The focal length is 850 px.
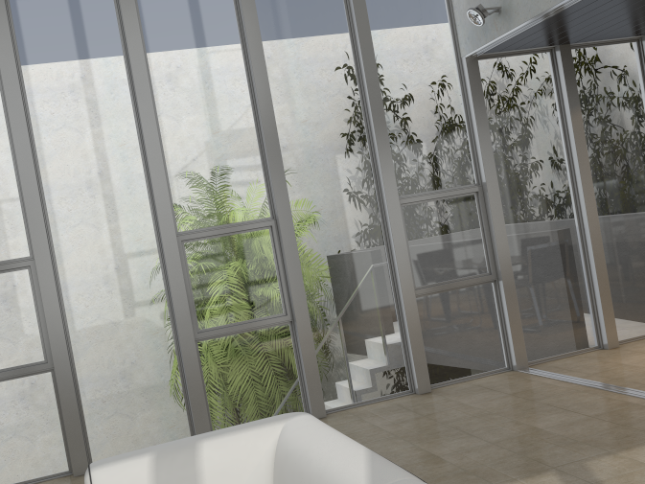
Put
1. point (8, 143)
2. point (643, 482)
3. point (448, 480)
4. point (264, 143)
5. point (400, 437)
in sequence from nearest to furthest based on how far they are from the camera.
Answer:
point (643, 482), point (448, 480), point (400, 437), point (8, 143), point (264, 143)

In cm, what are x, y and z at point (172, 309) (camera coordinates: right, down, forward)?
(-113, 51, 645)

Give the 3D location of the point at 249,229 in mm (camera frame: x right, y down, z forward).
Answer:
(-572, -97, 6686)

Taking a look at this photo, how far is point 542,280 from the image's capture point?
7.41 metres

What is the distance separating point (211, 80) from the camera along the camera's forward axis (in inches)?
262

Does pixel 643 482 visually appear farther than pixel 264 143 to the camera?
No

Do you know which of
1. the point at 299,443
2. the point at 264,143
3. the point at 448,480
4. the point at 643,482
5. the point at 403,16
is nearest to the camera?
the point at 299,443

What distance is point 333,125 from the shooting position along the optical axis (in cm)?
691

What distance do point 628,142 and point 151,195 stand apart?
429 cm

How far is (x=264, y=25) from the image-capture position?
6786 mm

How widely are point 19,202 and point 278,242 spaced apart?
6.38 ft

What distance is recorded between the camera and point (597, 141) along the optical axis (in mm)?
7615

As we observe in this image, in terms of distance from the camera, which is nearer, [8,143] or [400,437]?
[400,437]

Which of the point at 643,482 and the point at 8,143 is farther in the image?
the point at 8,143

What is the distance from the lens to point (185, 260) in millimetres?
6531

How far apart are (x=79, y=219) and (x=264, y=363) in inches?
70.6

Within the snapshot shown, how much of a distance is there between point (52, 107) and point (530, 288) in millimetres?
4187

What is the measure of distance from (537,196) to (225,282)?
284 cm

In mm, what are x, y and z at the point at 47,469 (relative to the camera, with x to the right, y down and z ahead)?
(-2008, 1659, 6198)

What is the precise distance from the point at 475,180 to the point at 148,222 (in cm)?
278

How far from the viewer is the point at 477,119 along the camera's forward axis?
716 cm

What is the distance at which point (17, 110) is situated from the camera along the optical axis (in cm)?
613

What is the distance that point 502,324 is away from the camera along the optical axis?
727cm
